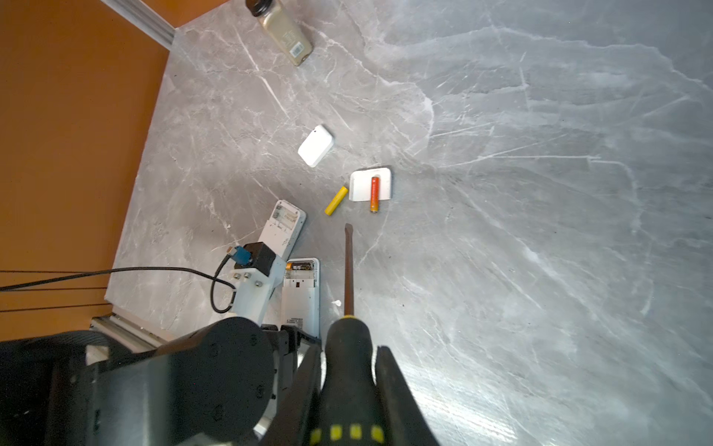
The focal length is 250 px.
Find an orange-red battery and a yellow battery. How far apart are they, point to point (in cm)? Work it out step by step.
Orange-red battery: at (374, 194), depth ≈ 31.5 cm
Yellow battery: at (336, 200), depth ≈ 34.0 cm
Gap in the image plane ≈ 4.9 cm
Depth gap = 34.0 - 31.5 = 2.5 cm
Straight-line distance = sqrt(gap in the image plane^2 + depth gap^2) = sqrt(4.9^2 + 2.5^2) = 5.5 cm
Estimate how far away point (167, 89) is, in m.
0.662
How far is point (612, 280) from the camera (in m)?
0.210
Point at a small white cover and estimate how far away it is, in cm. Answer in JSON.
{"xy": [316, 146], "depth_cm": 37.2}
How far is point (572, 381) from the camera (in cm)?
20.9
